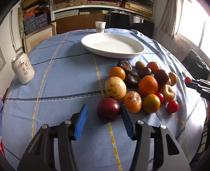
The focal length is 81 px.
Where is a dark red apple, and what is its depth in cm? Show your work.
Location: (108, 108)
Endpoints: (96, 109), (120, 109)
Size in pixels = 120 − 96 = 24 px
Actual size ≈ 3.5 cm
Distance = focal length × actual size / size in pixels = 81 × 3.5 / 24 = 11.8 cm
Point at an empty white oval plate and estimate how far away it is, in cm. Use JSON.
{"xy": [112, 45], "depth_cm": 32.1}
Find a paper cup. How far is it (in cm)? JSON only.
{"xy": [100, 26], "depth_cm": 42.6}
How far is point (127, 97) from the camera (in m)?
0.13
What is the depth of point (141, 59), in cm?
27.6
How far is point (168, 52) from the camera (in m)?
0.37
